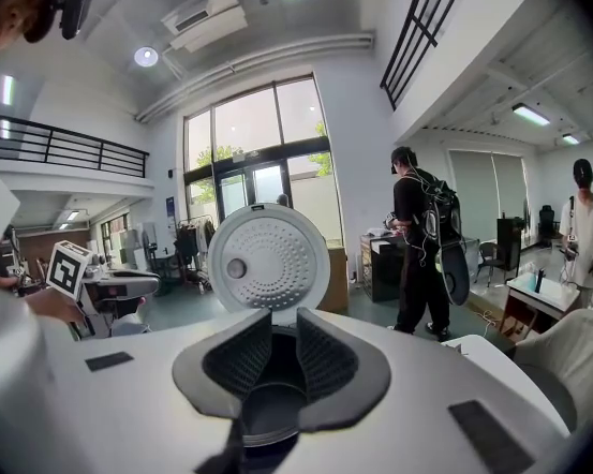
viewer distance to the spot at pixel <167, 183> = 307.3 centimeters
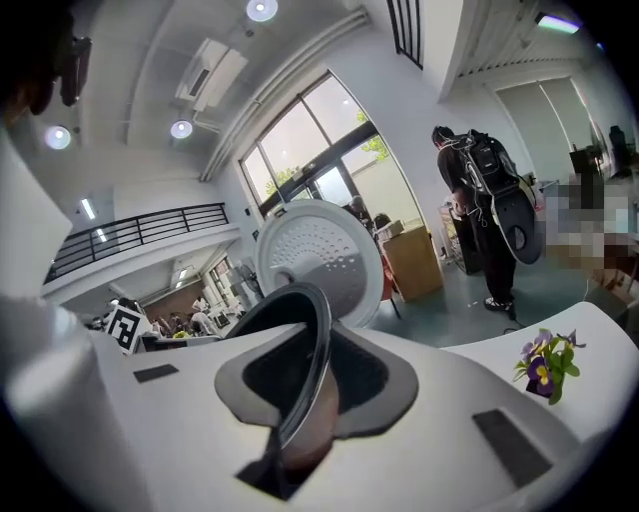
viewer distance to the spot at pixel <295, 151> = 305.8 centimeters
